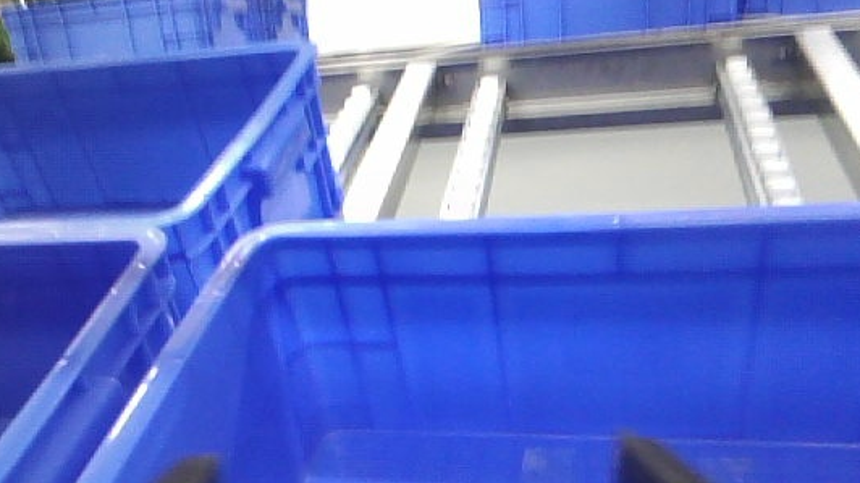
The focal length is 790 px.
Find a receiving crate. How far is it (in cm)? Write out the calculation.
Position in the image: (149, 23)
Edges: (8, 33), (305, 13)
Size in pixels = √((305 − 8)² + (33 − 13)²) = 298 px
Physical size ≈ 60.6 cm
Distance from the camera = focal length × physical size / size in pixels = 790 × 60.6 / 298 = 160.7 cm
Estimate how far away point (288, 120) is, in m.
0.65
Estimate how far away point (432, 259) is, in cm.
44.6
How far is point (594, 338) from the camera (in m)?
0.46
